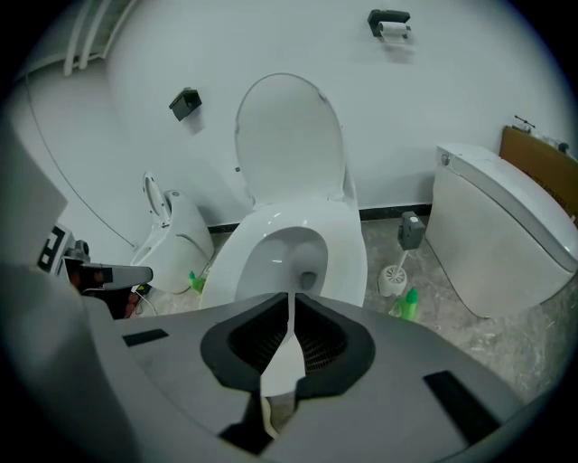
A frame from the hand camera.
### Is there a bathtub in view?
No, there isn't.

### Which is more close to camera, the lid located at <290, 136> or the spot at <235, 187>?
The lid located at <290, 136>.

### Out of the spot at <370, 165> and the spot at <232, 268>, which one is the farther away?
The spot at <370, 165>.

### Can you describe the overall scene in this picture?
A gripper is facing a white toilet in a room with pale walls and a grey floor. Other white toilets stand to the left and right, and there are a brush and green bottles on the floor. A toilet paper roll hangs on the wall.

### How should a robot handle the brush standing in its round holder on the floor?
Grip it firmly by the handle and lift it straight up so the holder doesn't tip over.

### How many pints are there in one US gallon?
Eight pints

